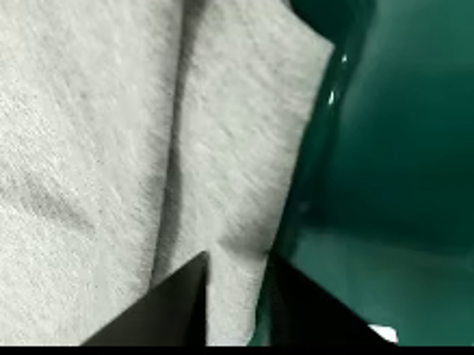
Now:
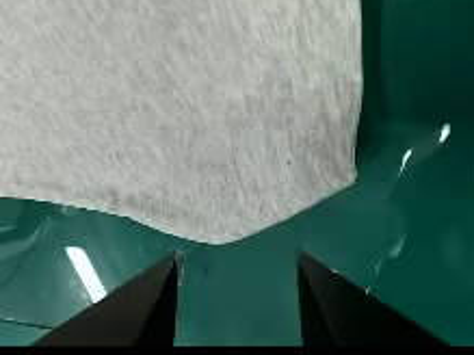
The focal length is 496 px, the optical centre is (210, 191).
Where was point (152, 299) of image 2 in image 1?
on the gripper
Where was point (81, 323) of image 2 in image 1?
on the gripper
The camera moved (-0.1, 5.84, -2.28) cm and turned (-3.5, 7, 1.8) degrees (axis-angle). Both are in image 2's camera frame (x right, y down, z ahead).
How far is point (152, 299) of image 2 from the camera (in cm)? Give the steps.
In image 1: it moves with the camera, so can't triangulate
Estimated depth ≈ 13.6 cm
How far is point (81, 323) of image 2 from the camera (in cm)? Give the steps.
In image 1: it moves with the camera, so can't triangulate
Estimated depth ≈ 11.7 cm
